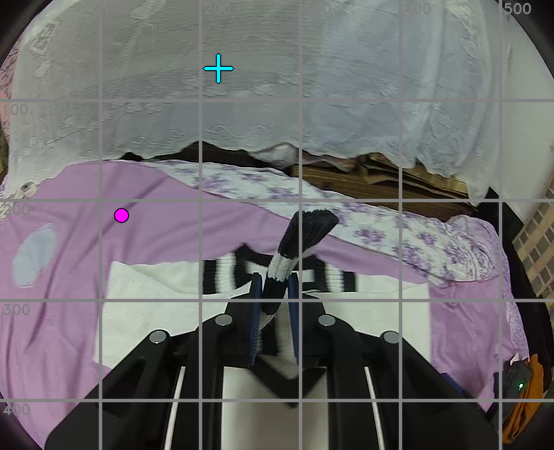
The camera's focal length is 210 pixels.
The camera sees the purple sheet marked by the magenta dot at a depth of 32.2 cm.
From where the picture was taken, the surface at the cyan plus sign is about 37.1 cm away.
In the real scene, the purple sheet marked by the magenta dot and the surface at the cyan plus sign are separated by 37.7 cm, point to point.
